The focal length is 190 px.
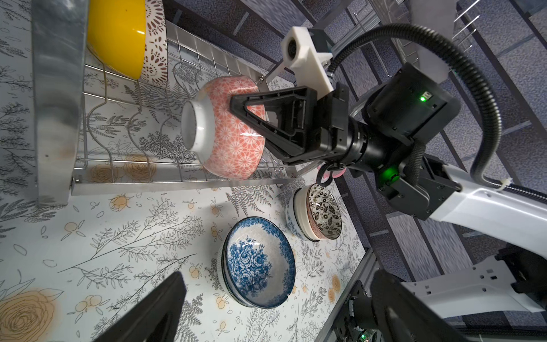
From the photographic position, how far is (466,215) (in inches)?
9.05

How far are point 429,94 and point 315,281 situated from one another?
0.418m

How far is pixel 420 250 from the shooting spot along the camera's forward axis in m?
0.672

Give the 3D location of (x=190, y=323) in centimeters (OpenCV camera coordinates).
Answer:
(-11.1, 18.6, 24.9)

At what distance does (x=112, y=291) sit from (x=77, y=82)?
207 millimetres

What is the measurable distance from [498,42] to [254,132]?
0.766m

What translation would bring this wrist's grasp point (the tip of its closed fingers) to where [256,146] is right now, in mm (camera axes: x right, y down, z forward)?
(-20, -73, 99)

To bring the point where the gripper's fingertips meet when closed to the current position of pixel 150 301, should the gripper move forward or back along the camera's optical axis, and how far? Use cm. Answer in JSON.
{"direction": "back", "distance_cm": 2.0}

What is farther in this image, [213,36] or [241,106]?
[213,36]

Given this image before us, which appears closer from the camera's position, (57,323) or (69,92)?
(69,92)

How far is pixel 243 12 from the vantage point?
52.6cm

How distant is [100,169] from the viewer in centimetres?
24.3

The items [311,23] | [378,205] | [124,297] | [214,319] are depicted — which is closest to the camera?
[124,297]

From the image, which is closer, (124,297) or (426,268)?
(124,297)

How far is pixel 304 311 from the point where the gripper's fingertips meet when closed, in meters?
0.378

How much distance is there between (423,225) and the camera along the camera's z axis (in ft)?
2.172

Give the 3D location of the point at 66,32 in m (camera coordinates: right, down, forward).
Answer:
(-0.111, -0.068, 0.101)

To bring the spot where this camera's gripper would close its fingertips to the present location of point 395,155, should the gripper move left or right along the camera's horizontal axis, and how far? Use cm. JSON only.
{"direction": "right", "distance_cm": 14.8}

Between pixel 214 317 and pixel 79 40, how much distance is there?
31.1 cm

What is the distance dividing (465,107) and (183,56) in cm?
78.8

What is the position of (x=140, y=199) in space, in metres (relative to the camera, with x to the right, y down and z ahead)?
(-0.185, 0.037, 0.263)

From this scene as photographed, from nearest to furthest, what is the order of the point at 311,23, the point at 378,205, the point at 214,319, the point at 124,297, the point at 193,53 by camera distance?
the point at 124,297 → the point at 214,319 → the point at 193,53 → the point at 311,23 → the point at 378,205

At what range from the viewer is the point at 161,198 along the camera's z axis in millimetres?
283

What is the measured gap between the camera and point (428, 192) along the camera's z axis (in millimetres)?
223

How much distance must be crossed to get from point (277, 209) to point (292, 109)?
0.297 metres

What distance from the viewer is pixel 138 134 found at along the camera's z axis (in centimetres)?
29.3

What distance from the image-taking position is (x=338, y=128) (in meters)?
0.175
